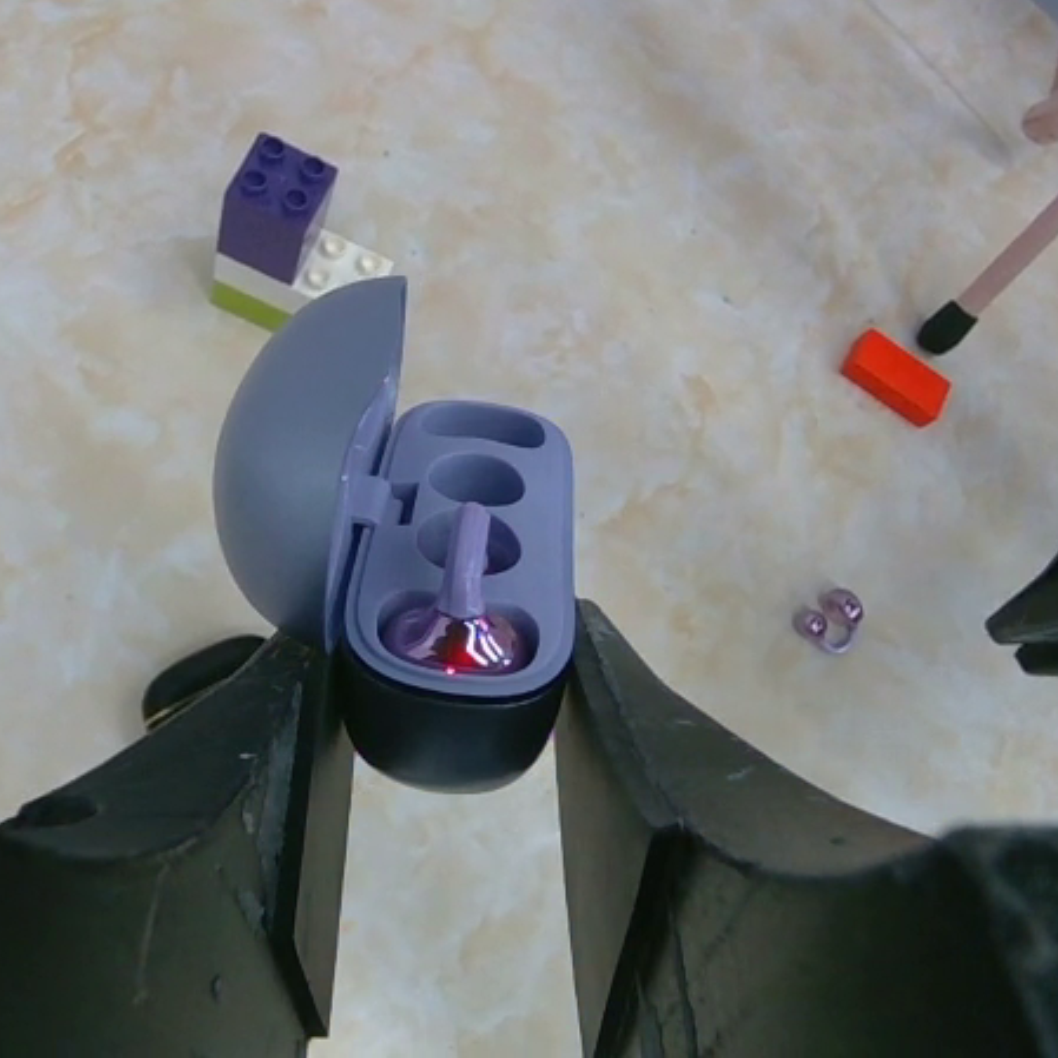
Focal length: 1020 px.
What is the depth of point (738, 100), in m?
0.559
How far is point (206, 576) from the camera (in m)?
0.387
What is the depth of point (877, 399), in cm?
50.6
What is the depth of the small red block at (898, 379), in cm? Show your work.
Real size ≈ 5.4 cm
Edge pixels: (851, 347), (941, 408)
Size in the image = √((941 - 851)² + (408 - 347)²) = 109 px
Distance from the camera = focal length × real size / size in the image = 1020 × 5.4 / 109 = 50.5 cm
